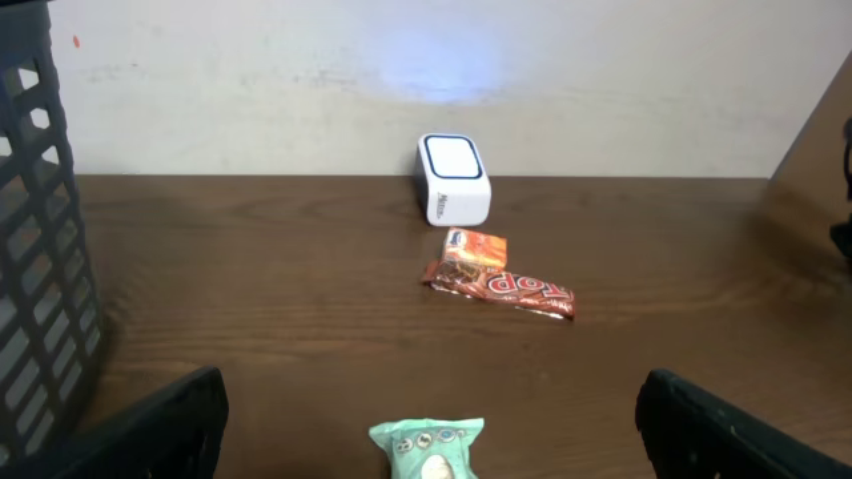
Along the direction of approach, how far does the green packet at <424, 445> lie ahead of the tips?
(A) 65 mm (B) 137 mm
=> B
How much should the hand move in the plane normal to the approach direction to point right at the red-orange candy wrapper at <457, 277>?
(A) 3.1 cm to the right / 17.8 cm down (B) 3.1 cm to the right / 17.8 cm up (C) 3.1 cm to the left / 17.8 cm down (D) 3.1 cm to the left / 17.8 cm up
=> A
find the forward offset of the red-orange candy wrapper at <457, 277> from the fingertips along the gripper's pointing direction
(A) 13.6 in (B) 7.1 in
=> A
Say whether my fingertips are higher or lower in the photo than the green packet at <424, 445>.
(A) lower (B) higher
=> B
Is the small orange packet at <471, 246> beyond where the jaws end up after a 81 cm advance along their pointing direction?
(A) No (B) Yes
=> A
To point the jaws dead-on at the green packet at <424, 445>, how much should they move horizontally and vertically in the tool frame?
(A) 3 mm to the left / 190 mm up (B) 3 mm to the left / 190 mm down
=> B
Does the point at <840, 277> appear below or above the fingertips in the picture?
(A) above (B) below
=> A
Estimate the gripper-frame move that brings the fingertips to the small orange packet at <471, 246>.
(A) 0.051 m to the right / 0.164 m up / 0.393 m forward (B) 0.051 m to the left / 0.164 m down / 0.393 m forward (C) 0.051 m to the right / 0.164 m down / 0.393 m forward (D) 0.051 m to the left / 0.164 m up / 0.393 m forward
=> C
